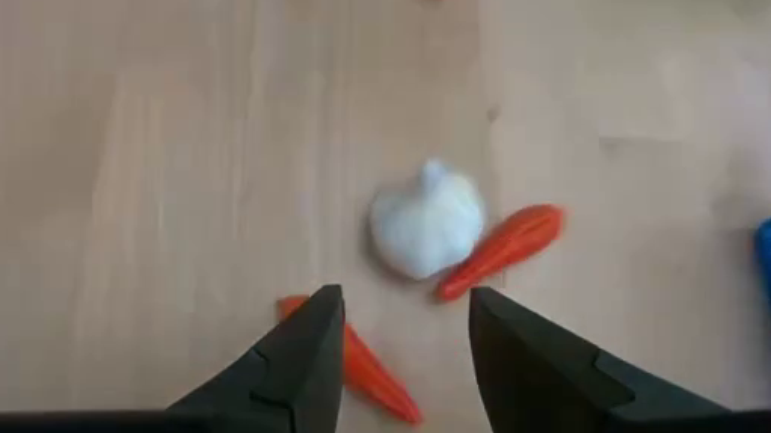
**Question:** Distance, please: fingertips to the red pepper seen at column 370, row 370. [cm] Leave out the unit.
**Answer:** 4.8

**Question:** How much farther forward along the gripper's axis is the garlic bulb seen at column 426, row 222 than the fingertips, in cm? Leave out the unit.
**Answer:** 4.2

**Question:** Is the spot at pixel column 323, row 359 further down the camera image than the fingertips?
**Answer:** yes

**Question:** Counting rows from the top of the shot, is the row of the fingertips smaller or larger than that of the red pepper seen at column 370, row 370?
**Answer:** smaller

